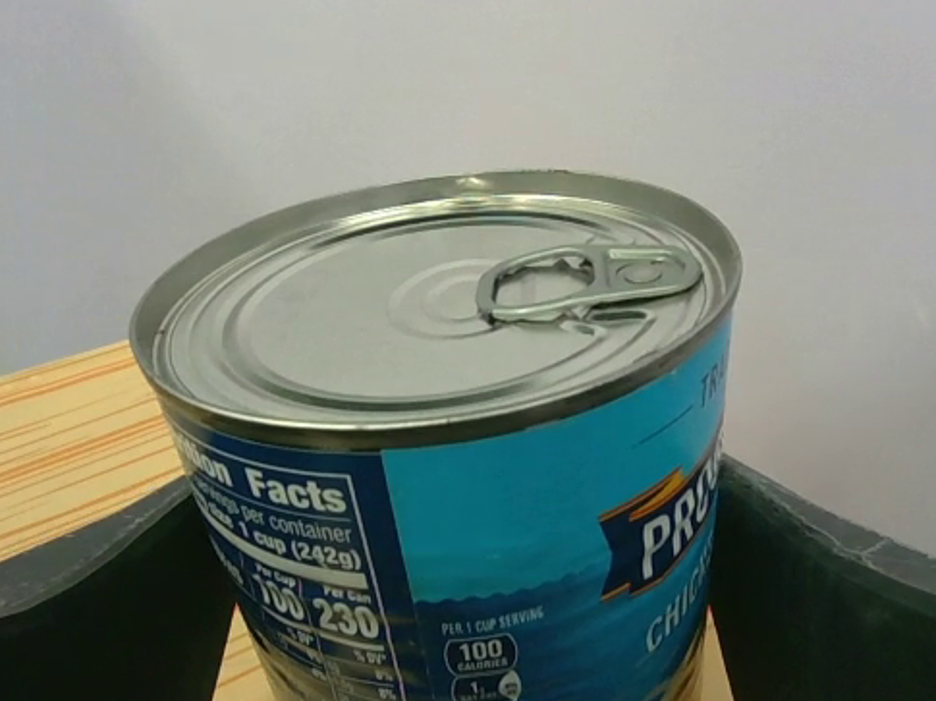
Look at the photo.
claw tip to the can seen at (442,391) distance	2.8 inches.
